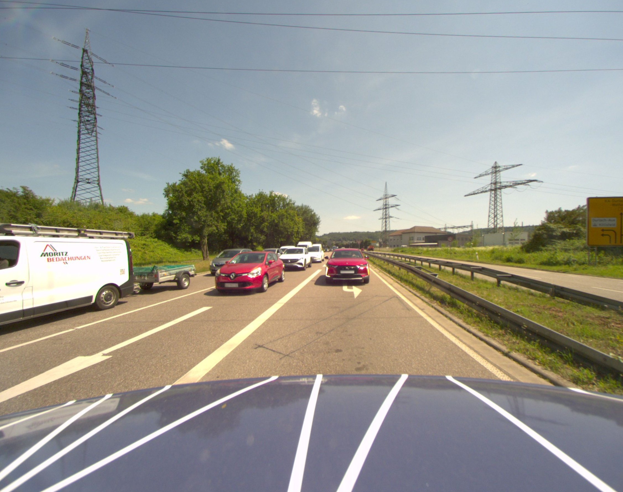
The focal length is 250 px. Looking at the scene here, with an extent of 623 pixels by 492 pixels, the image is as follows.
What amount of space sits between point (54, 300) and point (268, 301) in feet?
15.9

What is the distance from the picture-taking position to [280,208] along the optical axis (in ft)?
143

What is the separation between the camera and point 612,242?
16686mm

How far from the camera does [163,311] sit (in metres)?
7.03

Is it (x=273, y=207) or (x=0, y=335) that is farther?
(x=273, y=207)

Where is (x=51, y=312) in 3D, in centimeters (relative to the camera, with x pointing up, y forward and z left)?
(-143, 558, 557)

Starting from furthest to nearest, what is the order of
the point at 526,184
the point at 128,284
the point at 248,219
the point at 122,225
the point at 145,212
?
the point at 526,184, the point at 248,219, the point at 145,212, the point at 122,225, the point at 128,284

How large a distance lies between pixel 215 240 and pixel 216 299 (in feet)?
102

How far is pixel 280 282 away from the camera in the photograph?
1126cm

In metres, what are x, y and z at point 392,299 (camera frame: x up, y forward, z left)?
(-1.68, 7.74, -2.52)

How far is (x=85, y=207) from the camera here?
27.5m

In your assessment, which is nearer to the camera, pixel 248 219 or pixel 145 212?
pixel 145 212

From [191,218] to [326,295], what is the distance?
1540 centimetres

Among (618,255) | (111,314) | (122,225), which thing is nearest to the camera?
(111,314)

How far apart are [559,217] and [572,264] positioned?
799 inches

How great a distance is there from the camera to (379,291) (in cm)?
936

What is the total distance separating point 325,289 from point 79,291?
284 inches

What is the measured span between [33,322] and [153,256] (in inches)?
893

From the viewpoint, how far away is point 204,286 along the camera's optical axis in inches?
458

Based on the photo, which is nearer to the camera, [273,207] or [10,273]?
[10,273]

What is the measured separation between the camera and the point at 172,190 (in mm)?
18254

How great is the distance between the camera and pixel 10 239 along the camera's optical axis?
5.08 meters

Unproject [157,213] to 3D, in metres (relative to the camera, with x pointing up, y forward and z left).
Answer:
(4.88, 38.93, 23.19)
